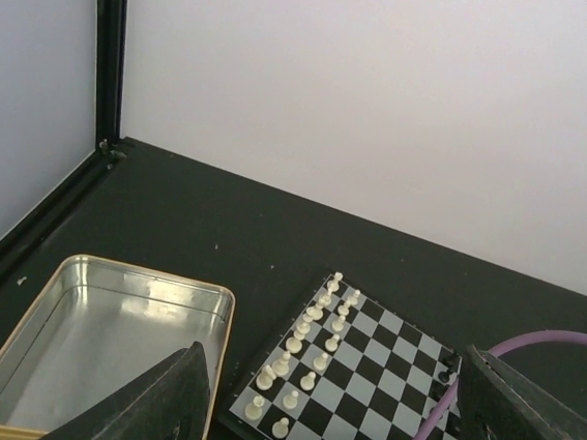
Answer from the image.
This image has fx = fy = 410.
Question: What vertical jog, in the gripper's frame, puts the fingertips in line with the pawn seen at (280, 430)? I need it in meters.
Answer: Approximately 0.286m down.

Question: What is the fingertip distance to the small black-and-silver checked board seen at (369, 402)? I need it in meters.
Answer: roughly 0.416m

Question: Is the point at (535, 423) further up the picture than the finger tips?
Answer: No.

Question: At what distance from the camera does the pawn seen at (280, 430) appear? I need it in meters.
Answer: I'd estimate 0.408m.

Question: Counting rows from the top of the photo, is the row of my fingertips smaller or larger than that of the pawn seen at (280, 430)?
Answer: The row number is smaller for the fingertips.

